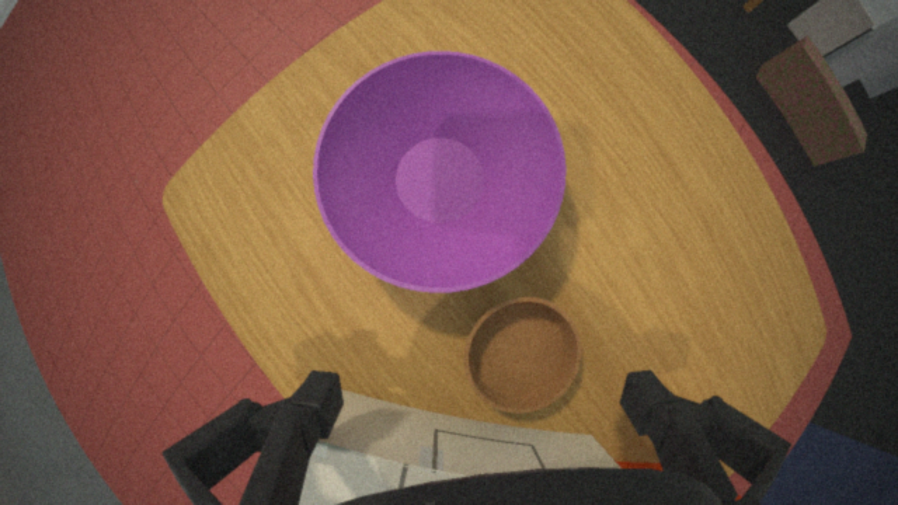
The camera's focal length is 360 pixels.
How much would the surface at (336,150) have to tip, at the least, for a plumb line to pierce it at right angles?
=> 52°
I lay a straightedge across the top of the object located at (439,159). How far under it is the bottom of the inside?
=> 30 millimetres
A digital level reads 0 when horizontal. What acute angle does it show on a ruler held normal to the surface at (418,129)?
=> 48°
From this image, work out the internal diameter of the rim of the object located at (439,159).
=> 95 millimetres
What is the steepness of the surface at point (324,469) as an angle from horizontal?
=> 0°
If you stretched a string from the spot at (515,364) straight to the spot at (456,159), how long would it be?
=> 97 millimetres
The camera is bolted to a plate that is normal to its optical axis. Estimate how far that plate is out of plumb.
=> 87°
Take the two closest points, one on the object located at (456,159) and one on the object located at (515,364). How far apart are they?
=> 17 millimetres
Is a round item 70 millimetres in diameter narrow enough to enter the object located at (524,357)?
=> nope
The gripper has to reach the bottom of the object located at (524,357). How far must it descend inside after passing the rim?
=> 13 millimetres
